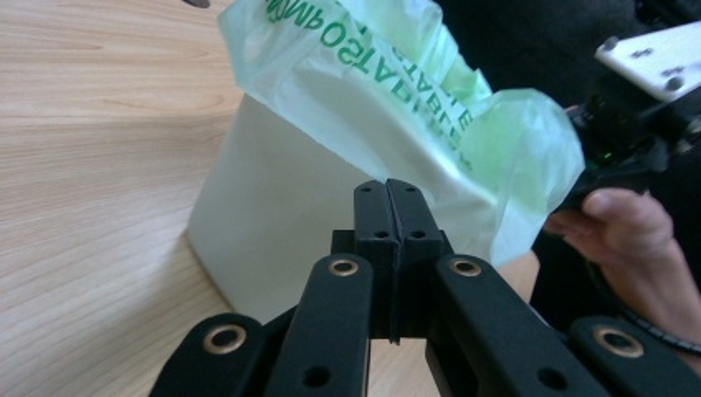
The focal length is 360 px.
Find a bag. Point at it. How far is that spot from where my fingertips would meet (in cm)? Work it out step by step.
Where the fingertips would meet: pixel (383, 219), depth ≈ 11.2 cm
Bag: pixel (369, 105), depth ≈ 13.2 cm
Forward = object depth - fingertip depth = 13.2 - 11.2 = 2.0 cm
Right of the fingertips ≈ -0.3 cm
Down from the fingertips ≈ -4.1 cm
Distance = √(forward² + right² + down²) = √(2.0² + (-0.3)² + (-4.1)²) = 4.6 cm
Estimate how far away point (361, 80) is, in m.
0.132
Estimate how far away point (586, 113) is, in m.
0.249
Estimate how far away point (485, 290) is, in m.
0.066
